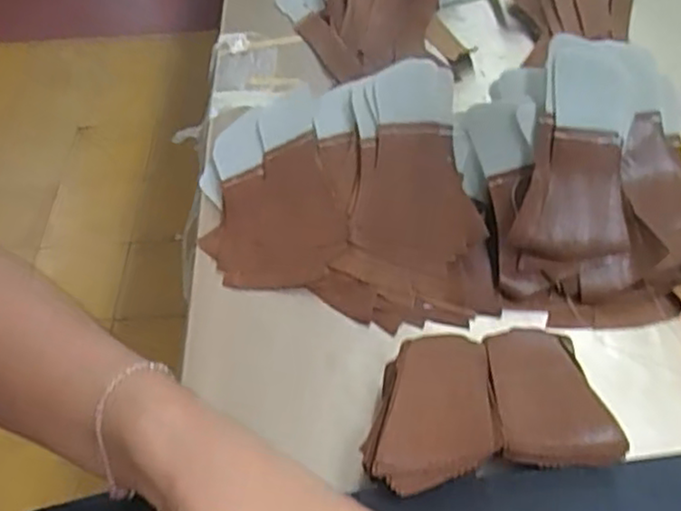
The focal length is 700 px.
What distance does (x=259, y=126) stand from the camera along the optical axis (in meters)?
0.58

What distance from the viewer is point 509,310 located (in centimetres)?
48.4

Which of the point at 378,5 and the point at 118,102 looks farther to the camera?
the point at 118,102

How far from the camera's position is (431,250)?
0.49 m

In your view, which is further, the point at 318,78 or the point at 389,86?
the point at 318,78

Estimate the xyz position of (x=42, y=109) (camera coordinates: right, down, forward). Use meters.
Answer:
(-0.727, -0.357, 1.743)

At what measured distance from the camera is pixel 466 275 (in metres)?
0.49

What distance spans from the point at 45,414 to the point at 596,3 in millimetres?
598

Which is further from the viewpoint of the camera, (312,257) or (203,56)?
(203,56)

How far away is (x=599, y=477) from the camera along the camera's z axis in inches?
14.97

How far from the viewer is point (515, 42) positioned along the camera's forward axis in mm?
672

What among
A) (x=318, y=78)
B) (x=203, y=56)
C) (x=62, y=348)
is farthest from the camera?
(x=203, y=56)

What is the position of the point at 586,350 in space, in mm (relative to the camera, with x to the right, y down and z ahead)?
(162, 62, 458)

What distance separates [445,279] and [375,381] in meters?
0.09

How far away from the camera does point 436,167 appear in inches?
20.27

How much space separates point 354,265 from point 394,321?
49mm

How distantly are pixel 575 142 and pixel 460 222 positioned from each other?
9.4cm

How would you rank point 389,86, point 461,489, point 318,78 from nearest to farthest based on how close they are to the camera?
point 461,489 < point 389,86 < point 318,78

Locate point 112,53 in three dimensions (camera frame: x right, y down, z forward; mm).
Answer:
(-574, -510, 1796)

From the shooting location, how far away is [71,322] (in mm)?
332

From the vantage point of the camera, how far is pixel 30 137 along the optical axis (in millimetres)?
1705

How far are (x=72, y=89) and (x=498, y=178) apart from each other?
5.026 feet

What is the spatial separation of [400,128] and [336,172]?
0.194ft
